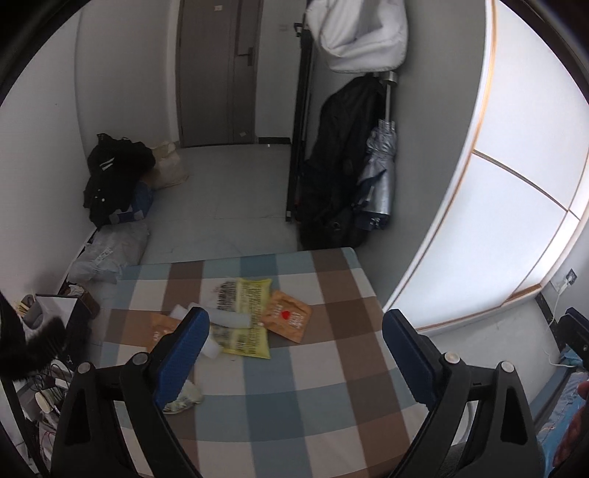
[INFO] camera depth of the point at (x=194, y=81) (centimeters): 164
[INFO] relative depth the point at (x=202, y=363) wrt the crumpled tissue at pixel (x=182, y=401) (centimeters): 5
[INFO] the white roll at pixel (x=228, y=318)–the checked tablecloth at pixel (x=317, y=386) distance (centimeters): 15
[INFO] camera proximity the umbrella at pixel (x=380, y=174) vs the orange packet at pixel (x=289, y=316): orange packet
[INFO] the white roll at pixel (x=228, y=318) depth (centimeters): 29
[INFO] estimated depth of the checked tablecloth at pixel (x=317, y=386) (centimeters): 25
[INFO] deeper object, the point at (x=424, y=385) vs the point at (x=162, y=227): point at (x=162, y=227)
